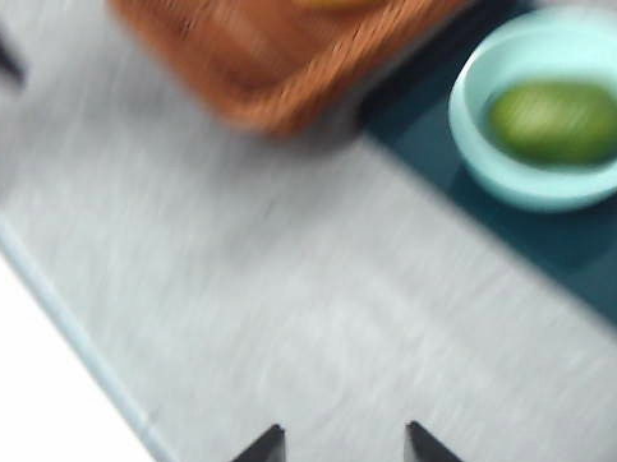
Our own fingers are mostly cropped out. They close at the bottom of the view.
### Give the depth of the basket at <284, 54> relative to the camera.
approximately 43.5 cm

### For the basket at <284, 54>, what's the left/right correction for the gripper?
left: 4.4 cm

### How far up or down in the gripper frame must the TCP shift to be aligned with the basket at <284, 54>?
up: 9.1 cm

